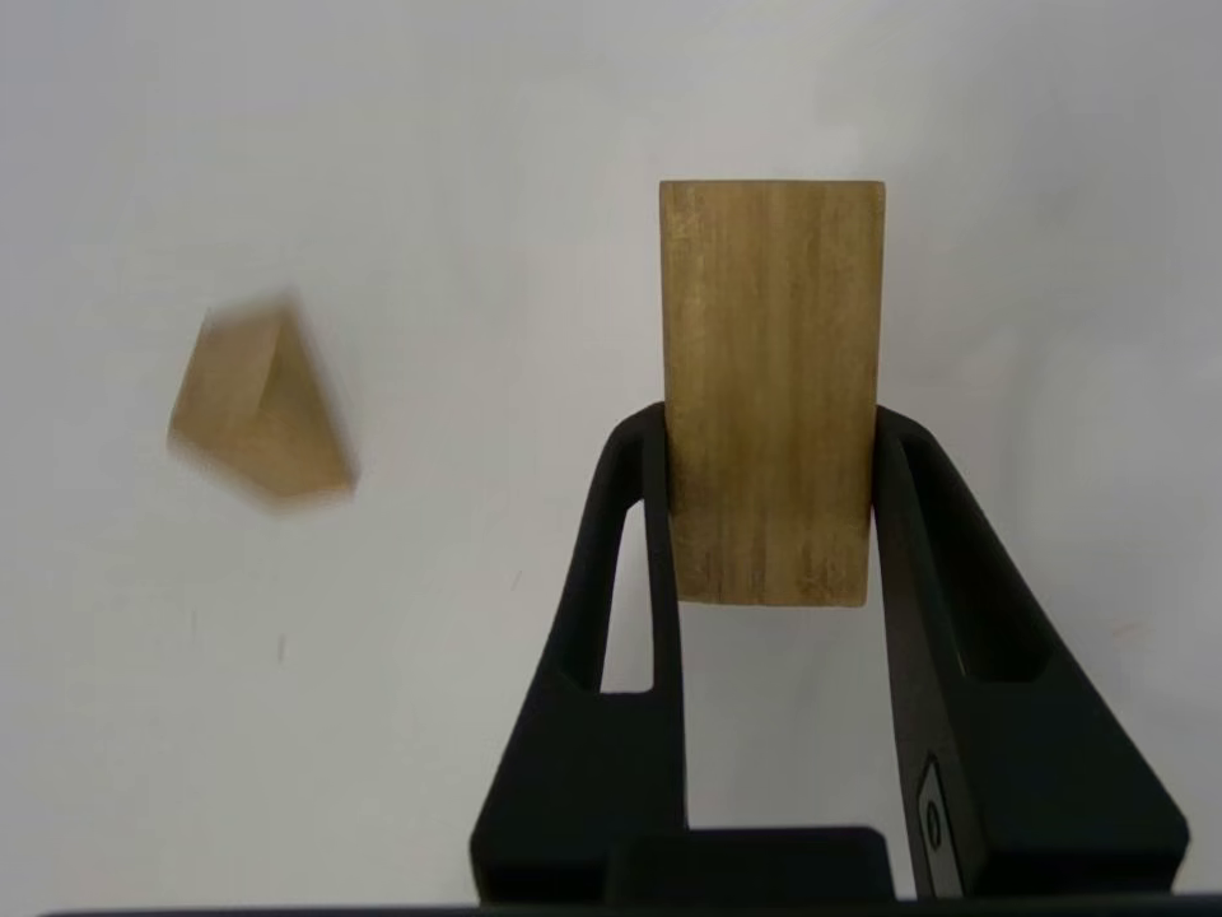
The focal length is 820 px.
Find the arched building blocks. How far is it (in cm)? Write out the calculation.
Location: (773, 382)
Edge pixels: (772, 181), (772, 605)
Apparent span = 605 - 181 = 424 px
Real span ~ 5.8 cm
Depth = focal length * real span / apparent span = 820 * 5.8 / 424 = 11.2 cm
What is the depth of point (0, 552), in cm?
21.8
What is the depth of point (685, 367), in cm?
11.0
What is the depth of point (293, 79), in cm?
17.7
